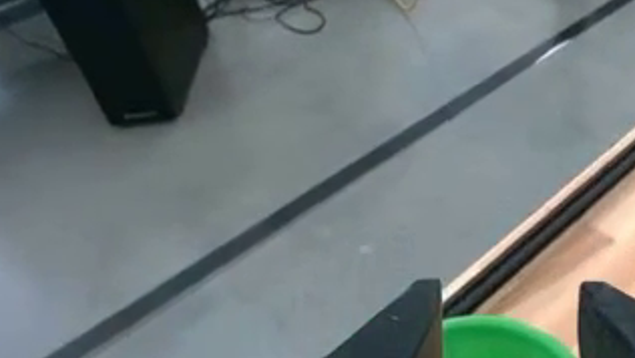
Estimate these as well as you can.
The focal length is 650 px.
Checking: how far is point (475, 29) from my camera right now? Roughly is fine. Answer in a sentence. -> Seen from the camera, point (475, 29) lies at a depth of 2.6m.
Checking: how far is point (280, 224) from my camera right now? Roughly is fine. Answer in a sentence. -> Seen from the camera, point (280, 224) lies at a depth of 2.0m.
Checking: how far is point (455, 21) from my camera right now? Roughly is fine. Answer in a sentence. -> Seen from the camera, point (455, 21) lies at a depth of 2.7m.
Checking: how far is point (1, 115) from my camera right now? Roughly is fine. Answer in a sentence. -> Seen from the camera, point (1, 115) lies at a depth of 2.8m.
